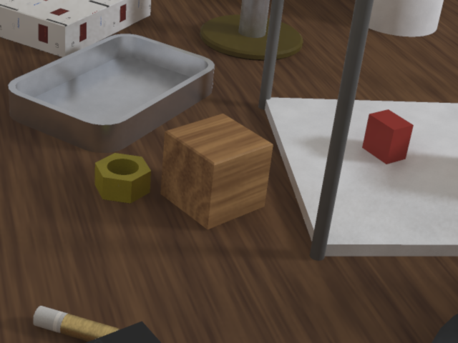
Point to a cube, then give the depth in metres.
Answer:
(215, 169), 0.501 metres

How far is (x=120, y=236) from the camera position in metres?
0.509

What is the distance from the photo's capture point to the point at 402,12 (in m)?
0.836

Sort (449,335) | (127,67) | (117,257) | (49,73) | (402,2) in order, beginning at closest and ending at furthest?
1. (449,335)
2. (117,257)
3. (49,73)
4. (127,67)
5. (402,2)

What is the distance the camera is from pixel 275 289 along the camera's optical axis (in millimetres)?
480

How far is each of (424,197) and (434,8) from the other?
1.119 ft

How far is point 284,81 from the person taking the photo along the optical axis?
2.382 ft

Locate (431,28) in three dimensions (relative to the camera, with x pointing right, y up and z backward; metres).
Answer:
(0.207, 0.146, -0.860)

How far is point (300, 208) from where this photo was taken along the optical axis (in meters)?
0.553

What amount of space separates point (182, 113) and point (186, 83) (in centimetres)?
2.4

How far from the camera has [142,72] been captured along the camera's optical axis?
70.7cm

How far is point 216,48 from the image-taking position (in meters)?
0.765

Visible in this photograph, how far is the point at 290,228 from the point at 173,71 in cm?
23.3

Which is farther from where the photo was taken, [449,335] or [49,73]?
[49,73]

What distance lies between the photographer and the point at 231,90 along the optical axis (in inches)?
27.60

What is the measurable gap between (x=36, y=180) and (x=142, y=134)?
9.6 centimetres

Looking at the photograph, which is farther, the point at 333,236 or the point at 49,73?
the point at 49,73

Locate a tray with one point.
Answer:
[110,91]

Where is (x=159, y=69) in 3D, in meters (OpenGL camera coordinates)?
(-0.059, 0.087, -0.715)
